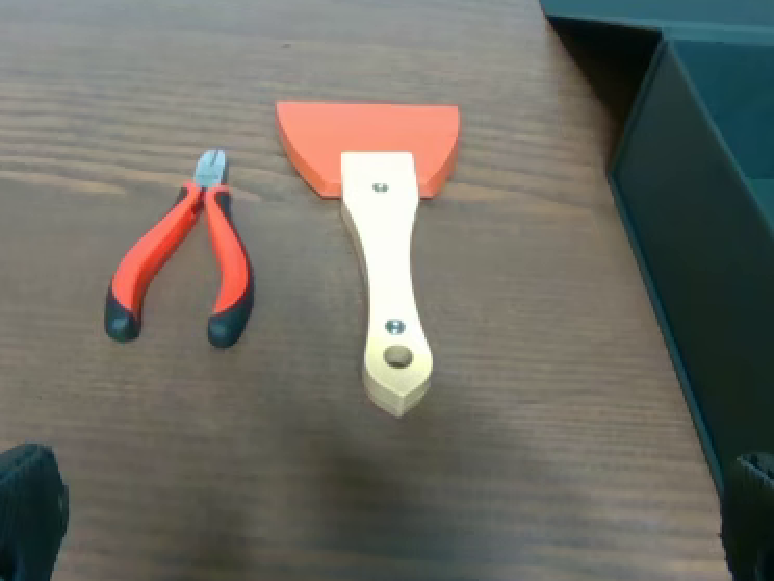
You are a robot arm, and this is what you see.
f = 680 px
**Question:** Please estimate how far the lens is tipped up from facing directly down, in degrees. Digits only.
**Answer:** 39

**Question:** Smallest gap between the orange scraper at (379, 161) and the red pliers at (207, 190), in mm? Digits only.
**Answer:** 28

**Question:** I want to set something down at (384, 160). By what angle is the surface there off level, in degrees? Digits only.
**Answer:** 7

